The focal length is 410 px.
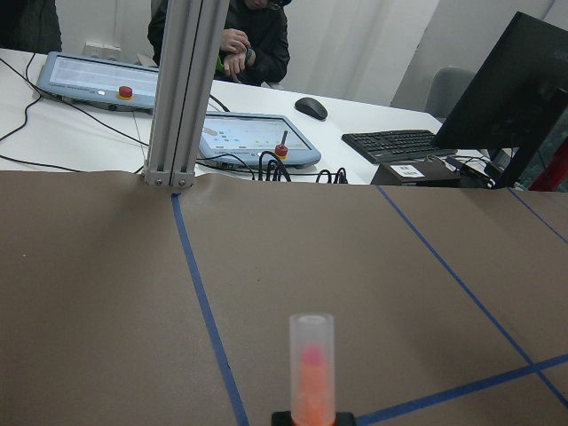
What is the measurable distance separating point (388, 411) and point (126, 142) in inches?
27.70

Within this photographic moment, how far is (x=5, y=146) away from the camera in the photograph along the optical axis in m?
0.724

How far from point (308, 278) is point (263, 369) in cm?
15.2

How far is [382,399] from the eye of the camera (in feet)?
1.380

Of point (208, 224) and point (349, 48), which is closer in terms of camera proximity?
point (208, 224)

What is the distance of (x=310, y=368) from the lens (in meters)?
0.140

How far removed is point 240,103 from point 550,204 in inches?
33.38

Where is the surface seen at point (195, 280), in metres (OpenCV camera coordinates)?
(-0.101, 0.075, 0.470)

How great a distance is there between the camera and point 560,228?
0.900 meters

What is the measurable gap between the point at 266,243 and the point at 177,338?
0.634 feet

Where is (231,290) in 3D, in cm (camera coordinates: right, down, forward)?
(-6.1, 8.7, 47.5)

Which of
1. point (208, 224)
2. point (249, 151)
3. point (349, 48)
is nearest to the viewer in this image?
point (208, 224)

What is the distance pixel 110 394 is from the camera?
0.344 metres

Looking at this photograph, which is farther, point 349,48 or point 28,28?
point 349,48

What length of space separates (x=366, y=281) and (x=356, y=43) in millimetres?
2241

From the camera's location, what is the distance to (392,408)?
0.416 meters

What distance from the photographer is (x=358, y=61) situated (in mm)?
2492

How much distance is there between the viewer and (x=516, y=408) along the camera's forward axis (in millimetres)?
466

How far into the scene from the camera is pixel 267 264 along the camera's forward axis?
0.527m

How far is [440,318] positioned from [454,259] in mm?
155

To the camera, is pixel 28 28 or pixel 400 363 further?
pixel 28 28

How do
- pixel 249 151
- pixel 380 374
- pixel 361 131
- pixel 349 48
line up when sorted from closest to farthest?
1. pixel 380 374
2. pixel 249 151
3. pixel 361 131
4. pixel 349 48

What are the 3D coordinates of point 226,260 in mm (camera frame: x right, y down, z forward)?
(-71, 57, 512)
